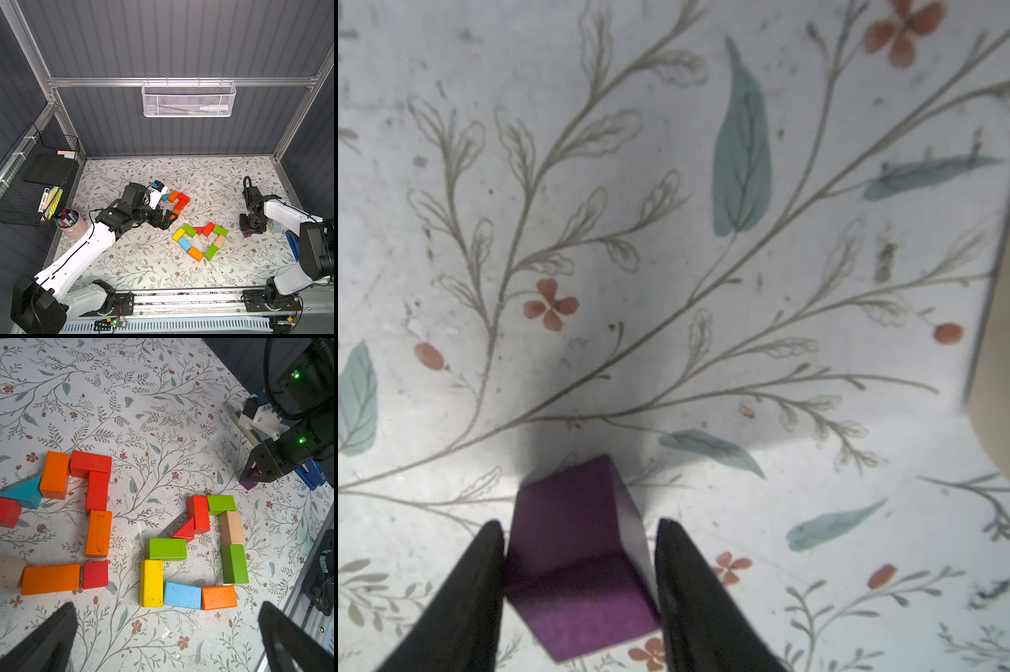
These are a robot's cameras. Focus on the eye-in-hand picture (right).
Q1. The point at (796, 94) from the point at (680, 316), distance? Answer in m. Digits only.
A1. 0.049

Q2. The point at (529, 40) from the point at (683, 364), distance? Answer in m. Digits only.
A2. 0.075

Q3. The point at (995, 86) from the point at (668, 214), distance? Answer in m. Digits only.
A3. 0.070

